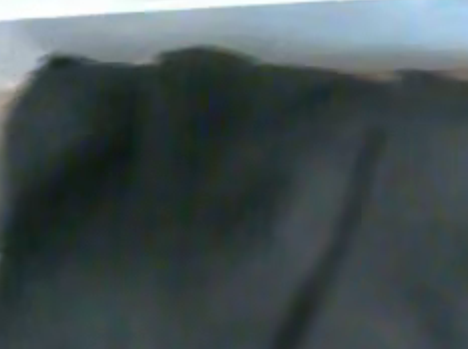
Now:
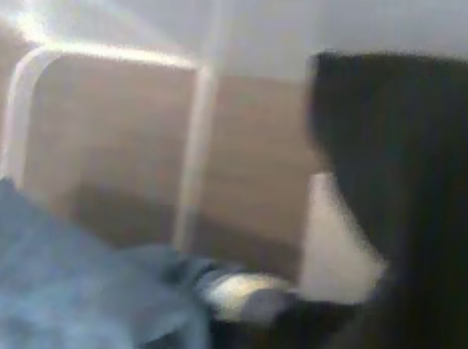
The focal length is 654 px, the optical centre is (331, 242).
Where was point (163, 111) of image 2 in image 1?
out of view
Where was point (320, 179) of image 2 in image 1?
hidden
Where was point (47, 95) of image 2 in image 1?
out of view
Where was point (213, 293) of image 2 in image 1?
out of view
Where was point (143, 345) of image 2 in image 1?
out of view
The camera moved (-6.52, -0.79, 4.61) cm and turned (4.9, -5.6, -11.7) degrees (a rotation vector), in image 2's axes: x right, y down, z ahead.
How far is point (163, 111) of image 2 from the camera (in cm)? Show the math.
Match in image 1: out of view, so can't triangulate
Depth ≈ 21.8 cm
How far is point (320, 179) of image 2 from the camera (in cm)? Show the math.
Match in image 1: hidden, so can't triangulate
Depth ≈ 20.0 cm
